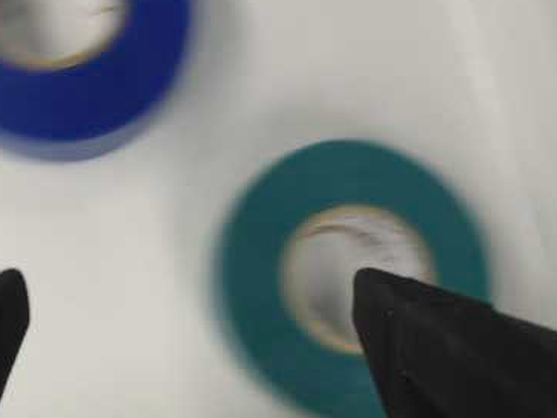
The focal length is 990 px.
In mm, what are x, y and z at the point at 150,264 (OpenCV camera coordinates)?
(-33, 14, 252)

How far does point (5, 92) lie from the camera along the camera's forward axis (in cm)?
23.4

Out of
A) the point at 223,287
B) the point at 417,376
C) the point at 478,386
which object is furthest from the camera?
the point at 223,287

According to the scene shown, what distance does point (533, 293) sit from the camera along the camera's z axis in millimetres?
273

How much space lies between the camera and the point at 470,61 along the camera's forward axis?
0.934 feet

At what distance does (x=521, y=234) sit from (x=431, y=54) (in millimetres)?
55

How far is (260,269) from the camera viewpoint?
239 millimetres

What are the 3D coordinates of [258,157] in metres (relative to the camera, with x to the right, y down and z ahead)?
(-0.005, -0.014, 0.265)

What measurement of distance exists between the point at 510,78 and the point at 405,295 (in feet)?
0.53

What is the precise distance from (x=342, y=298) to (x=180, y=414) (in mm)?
52

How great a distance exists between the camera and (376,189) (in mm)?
249

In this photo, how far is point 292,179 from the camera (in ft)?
0.81

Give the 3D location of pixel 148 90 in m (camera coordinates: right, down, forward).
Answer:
(-0.032, -0.029, 0.241)

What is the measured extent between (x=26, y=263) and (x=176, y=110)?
0.06 metres

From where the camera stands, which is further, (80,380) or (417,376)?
(80,380)

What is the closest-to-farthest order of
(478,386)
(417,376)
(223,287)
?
(478,386) → (417,376) → (223,287)

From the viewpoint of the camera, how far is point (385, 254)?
0.26m

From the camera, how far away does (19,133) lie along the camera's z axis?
233 millimetres

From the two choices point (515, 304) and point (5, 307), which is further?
point (515, 304)

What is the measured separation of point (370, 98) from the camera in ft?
0.90

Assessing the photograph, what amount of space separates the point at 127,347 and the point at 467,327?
14.4 centimetres

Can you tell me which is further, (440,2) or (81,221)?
(440,2)
